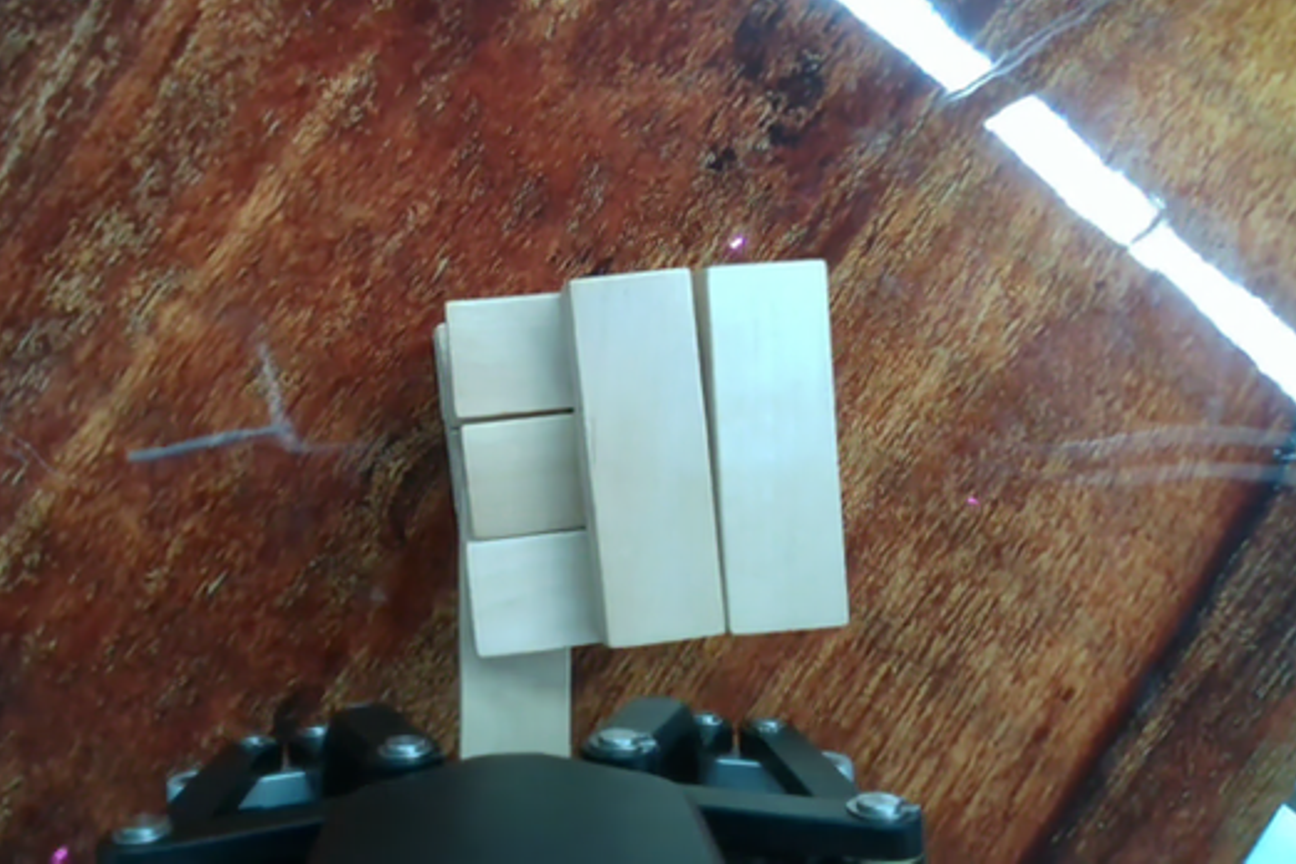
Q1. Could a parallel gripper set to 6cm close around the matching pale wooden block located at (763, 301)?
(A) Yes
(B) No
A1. (A) Yes

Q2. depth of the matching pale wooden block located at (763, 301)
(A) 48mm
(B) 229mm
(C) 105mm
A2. (B) 229mm

